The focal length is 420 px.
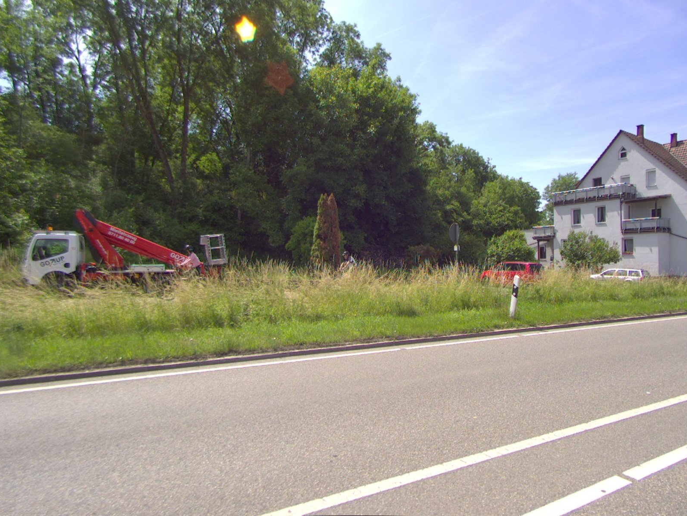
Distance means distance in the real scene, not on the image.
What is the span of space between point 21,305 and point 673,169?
150ft

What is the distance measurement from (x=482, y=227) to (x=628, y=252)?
20900 mm

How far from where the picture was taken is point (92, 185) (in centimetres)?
3060

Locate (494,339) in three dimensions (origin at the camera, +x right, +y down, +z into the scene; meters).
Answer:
(2.89, 1.49, 7.98)

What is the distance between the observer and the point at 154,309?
7785 mm

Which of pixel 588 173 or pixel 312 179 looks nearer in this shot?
pixel 312 179

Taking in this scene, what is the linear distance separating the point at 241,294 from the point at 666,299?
13.2m

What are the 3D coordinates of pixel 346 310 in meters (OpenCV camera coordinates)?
(0.07, 1.15, 9.70)

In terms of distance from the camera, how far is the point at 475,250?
106 feet

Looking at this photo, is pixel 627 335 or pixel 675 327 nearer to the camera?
pixel 627 335

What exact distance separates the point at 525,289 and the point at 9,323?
44.7ft

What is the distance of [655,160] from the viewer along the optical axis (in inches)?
1462

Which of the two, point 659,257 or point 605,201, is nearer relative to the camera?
point 659,257

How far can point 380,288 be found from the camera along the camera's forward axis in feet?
35.4

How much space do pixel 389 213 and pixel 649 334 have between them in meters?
24.8

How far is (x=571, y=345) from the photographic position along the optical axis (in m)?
7.42

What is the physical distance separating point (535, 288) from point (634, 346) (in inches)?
251

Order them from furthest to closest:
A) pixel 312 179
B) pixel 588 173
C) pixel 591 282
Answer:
1. pixel 588 173
2. pixel 312 179
3. pixel 591 282

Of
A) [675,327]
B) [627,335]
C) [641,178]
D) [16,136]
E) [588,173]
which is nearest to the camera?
[627,335]

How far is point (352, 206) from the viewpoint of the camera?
34.1m

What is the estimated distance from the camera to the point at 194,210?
31.0 metres

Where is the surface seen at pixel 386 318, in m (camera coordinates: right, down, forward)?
(0.93, 1.26, 9.14)

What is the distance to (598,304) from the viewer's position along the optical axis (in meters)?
11.8
